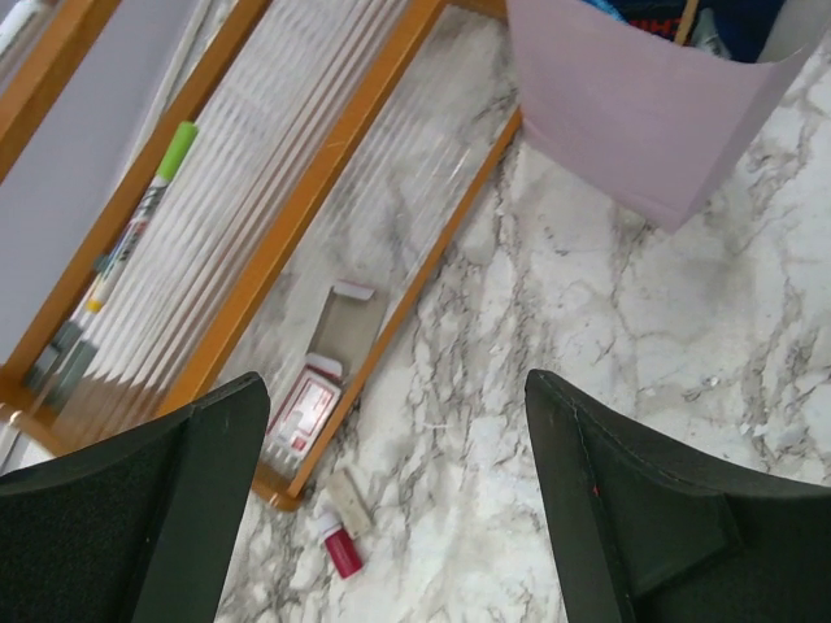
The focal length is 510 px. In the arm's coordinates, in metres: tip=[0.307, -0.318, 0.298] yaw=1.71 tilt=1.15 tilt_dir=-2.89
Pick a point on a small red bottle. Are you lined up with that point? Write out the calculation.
Small red bottle: at (339, 544)
Going straight down, the gripper lands at: (495, 426)
Offset right in the image ≈ -0.126 m
Offset up in the image ≈ -0.090 m
Image right, in the arm's axes = (cos(yaw), sin(yaw)) = (cos(1.71), sin(1.71)) = (-0.139, 0.990)
Image up, in the arm's axes = (-sin(yaw), cos(yaw)) = (-0.990, -0.139)
Move = offset right × image right + offset up × image up = -0.126 × (-0.139, 0.990) + (-0.090) × (-0.990, -0.139) = (0.107, -0.112) m
Target = tip + move = (0.307, -0.318) + (0.107, -0.112) = (0.414, -0.430) m
Distance to move = √(0.107² + (-0.112)²) = 0.155 m
Lined up (within 0.02 m)? 0.155 ≥ 0.02, so no
